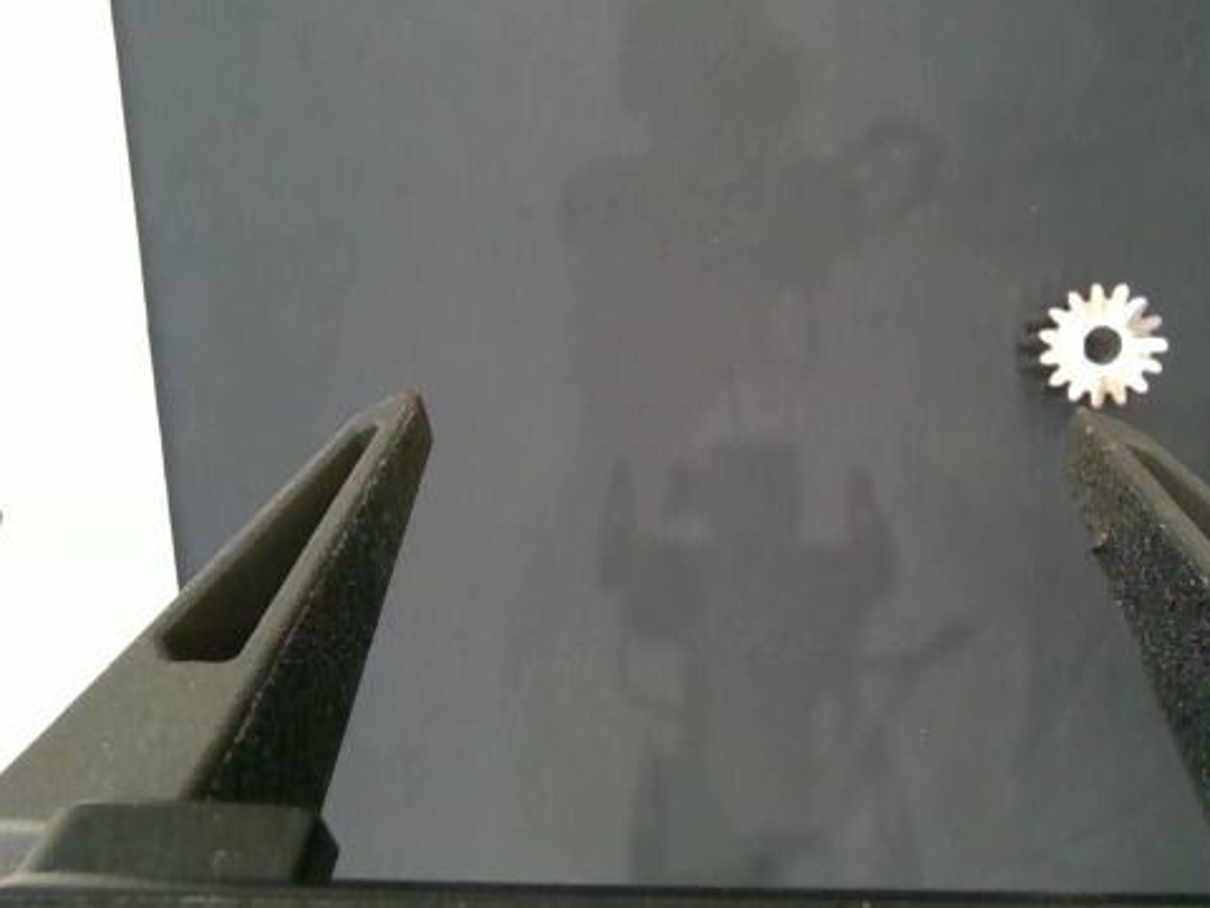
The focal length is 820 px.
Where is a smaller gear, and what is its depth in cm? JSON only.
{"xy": [1100, 341], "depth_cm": 35.3}
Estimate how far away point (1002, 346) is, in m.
0.37
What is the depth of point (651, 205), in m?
0.38
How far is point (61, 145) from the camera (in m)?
0.40
